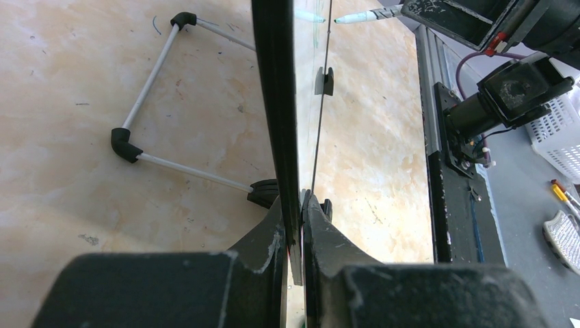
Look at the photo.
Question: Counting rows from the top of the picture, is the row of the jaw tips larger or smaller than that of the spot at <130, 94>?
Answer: larger

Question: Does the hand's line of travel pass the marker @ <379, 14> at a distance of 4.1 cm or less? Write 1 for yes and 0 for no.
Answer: 0

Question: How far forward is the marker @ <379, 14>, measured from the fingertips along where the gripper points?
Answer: 207 mm

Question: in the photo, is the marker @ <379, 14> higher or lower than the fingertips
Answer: higher

